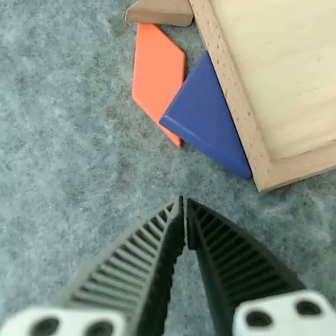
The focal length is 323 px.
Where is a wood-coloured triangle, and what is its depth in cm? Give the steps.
Pixel: (159, 8)
Endpoints: (127, 10), (191, 10)
Size in pixels = 191 − 127 = 64 px
Real size ≈ 3.0 cm
Distance = focal length × real size ÷ size in pixels = 323 × 3.0 ÷ 64 = 15.1 cm
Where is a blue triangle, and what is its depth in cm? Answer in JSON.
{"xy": [203, 115], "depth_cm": 13.5}
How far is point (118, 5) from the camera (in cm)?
15.9
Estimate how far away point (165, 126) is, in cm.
13.6
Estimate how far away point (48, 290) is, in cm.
13.5
